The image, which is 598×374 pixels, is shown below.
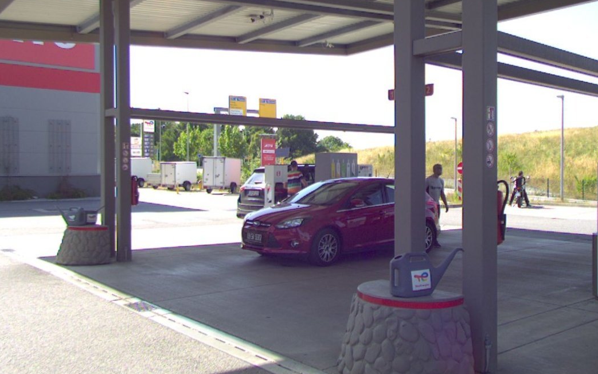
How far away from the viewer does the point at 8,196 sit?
26267mm

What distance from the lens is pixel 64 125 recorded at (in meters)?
28.3

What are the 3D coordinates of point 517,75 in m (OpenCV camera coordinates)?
(2.29, -1.12, 5.88)

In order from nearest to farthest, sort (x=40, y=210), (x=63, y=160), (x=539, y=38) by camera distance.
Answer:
1. (x=539, y=38)
2. (x=40, y=210)
3. (x=63, y=160)

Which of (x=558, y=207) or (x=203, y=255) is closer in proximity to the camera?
(x=203, y=255)

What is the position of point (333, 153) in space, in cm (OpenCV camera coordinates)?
(80, -75, 1303)

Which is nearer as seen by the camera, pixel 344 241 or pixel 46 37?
pixel 344 241

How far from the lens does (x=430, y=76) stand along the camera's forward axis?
4754 mm

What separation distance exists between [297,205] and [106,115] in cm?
374

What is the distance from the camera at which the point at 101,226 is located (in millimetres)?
9508

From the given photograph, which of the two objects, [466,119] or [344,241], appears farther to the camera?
[344,241]

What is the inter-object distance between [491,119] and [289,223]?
5.34 m

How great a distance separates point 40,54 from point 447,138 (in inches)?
2073

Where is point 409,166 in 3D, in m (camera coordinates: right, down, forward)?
(0.94, -0.17, 4.82)

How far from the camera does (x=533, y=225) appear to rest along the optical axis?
56.4 feet

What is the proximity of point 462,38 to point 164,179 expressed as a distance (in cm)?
3930

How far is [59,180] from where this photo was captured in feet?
92.5

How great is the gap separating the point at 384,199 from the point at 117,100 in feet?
16.5

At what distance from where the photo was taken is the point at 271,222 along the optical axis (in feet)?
30.9

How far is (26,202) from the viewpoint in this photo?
1030 inches

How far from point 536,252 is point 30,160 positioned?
24.0 metres

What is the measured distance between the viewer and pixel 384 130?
1480 cm

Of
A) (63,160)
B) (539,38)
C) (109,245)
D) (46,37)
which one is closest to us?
(539,38)
